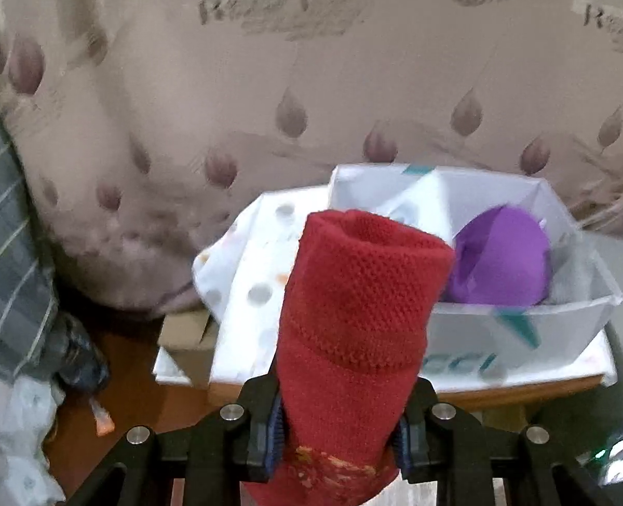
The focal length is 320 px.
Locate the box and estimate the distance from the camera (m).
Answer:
(595, 274), 0.223 m

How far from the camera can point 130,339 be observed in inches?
37.03

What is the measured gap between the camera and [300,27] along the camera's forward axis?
0.383 m

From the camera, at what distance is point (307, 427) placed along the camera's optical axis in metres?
0.077

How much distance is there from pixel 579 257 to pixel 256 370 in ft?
1.126

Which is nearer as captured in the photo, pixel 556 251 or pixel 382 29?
pixel 556 251

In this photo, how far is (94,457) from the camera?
622mm

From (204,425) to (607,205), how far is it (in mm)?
723

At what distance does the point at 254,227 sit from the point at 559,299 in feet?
1.410

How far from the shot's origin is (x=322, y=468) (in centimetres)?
7.6

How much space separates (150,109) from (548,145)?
2.293 ft

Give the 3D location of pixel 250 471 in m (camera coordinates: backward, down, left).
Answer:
(-0.063, 0.052, 0.016)

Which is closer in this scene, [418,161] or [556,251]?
[556,251]

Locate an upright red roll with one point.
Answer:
[361, 331]

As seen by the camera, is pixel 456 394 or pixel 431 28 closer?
pixel 456 394

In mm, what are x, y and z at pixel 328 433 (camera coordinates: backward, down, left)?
(-74, 47, -4)

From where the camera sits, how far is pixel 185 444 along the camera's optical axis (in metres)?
0.069

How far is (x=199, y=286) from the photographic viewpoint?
0.578 meters

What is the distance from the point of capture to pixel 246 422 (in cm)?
7.4
